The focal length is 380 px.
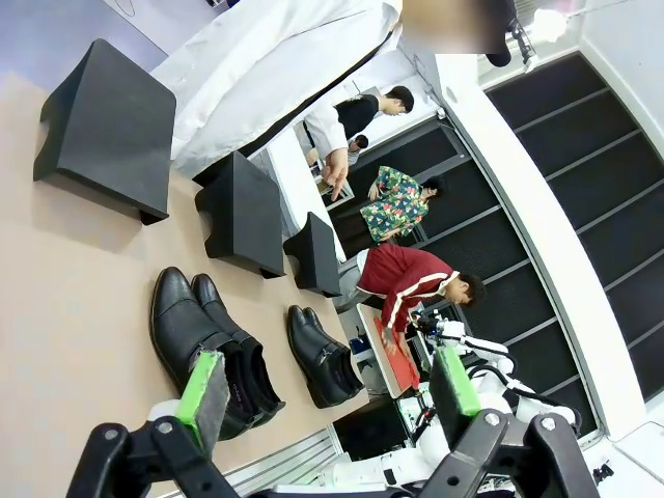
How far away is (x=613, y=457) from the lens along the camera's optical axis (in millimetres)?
2732

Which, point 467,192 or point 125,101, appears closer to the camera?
point 125,101

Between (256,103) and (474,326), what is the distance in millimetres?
4359

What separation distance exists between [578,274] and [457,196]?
195.1 centimetres

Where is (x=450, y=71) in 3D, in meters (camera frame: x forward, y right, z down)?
(4.342, 1.554, -2.393)

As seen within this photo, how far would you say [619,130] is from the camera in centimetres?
377.9

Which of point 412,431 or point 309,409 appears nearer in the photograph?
point 309,409

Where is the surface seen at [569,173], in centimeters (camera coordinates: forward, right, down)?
(403.7, 300.9, -102.5)

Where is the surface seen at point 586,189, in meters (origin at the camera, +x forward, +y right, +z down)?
(3.906, 3.190, -0.817)

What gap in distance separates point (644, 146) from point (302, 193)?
4.82 m

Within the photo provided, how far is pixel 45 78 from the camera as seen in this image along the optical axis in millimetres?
1146

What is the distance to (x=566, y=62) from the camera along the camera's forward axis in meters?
4.28

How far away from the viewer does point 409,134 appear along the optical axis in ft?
17.69

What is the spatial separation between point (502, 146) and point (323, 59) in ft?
14.90

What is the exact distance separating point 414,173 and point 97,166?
5.17 meters

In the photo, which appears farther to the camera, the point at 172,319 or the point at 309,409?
the point at 309,409

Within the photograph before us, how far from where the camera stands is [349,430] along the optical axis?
2.15 m

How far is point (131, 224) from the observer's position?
0.55 metres

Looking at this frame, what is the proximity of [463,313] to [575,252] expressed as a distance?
5.361 feet

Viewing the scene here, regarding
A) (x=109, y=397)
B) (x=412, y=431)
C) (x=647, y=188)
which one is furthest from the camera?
(x=647, y=188)

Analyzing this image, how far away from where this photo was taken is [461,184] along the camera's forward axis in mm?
4941

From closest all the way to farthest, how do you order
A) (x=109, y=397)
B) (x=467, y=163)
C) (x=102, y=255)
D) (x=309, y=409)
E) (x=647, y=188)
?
1. (x=109, y=397)
2. (x=102, y=255)
3. (x=309, y=409)
4. (x=647, y=188)
5. (x=467, y=163)

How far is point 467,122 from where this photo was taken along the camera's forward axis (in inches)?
191.53
